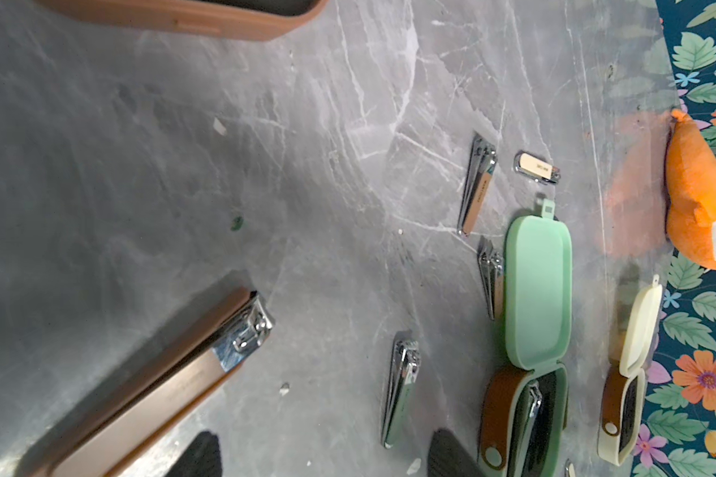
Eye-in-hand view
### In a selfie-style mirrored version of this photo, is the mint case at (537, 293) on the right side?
no

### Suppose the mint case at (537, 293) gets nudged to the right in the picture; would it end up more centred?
no

